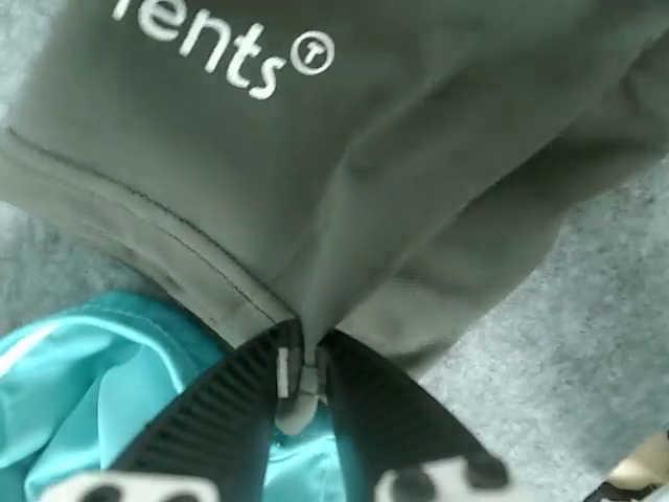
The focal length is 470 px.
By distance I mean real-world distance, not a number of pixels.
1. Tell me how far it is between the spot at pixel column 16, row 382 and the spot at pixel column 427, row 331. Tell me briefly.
approx 5.7 inches
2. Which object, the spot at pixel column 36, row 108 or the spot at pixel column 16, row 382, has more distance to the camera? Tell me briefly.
The spot at pixel column 16, row 382, by depth.
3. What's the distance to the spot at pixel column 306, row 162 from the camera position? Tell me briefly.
It's 5.7 inches away.
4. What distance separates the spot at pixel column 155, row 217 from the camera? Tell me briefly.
Roughly 5.9 inches from the viewpoint.
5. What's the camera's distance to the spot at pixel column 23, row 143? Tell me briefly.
About 5.6 inches.
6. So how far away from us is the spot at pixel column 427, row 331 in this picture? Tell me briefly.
I'd estimate 6.5 inches.
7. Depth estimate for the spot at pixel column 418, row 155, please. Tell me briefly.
Somewhere near 5.4 inches.
